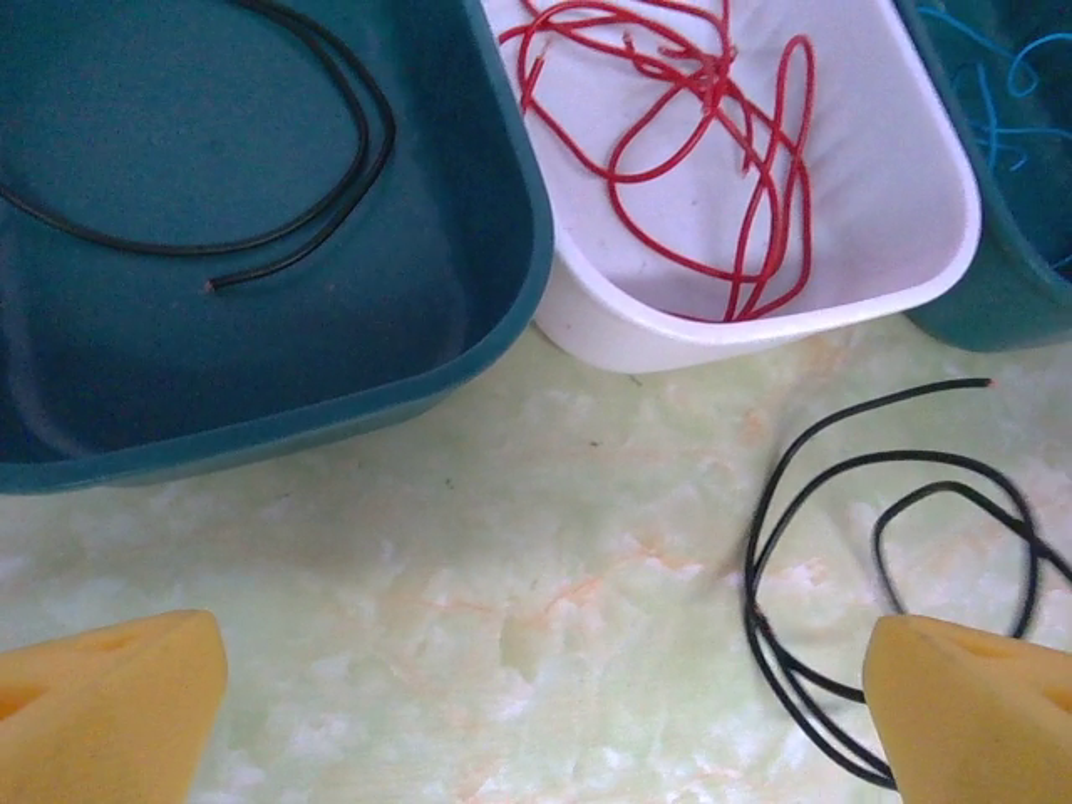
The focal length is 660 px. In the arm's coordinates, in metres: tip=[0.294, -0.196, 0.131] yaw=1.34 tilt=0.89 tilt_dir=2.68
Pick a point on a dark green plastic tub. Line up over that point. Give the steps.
Dark green plastic tub: at (161, 121)
Going straight down, the gripper lands at: (439, 623)
Offset right in the picture ≈ -0.107 m
Offset up in the picture ≈ 0.159 m
Picture right, in the arm's axes = (cos(yaw), sin(yaw)) = (cos(1.34), sin(1.34)) = (0.229, 0.973)
Picture up, in the arm's axes = (-sin(yaw), cos(yaw)) = (-0.973, 0.229)
Move = offset right × picture right + offset up × picture up = -0.107 × (0.229, 0.973) + 0.159 × (-0.973, 0.229) = (-0.179, -0.068) m
Goal = tip + move = (0.294, -0.196) + (-0.179, -0.068) = (0.115, -0.264) m
Length of the move = √((-0.179)² + (-0.068)²) = 0.191 m
Lined up before moving (within 0.02 m)? 0.191 ≥ 0.02, so no
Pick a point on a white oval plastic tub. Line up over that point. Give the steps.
White oval plastic tub: at (895, 193)
Going straight down, the gripper lands at: (439, 623)
Offset right in the picture ≈ 0.155 m
Offset up in the picture ≈ 0.157 m
Picture right, in the arm's axes = (cos(yaw), sin(yaw)) = (cos(1.34), sin(1.34)) = (0.229, 0.973)
Picture up, in the arm's axes = (-sin(yaw), cos(yaw)) = (-0.973, 0.229)
Move = offset right × picture right + offset up × picture up = 0.155 × (0.229, 0.973) + 0.157 × (-0.973, 0.229) = (-0.117, 0.187) m
Goal = tip + move = (0.294, -0.196) + (-0.117, 0.187) = (0.177, -0.009) m
Length of the move = √((-0.117)² + 0.187²) = 0.221 m
Lined up before moving (within 0.02 m)? 0.221 ≥ 0.02, so no
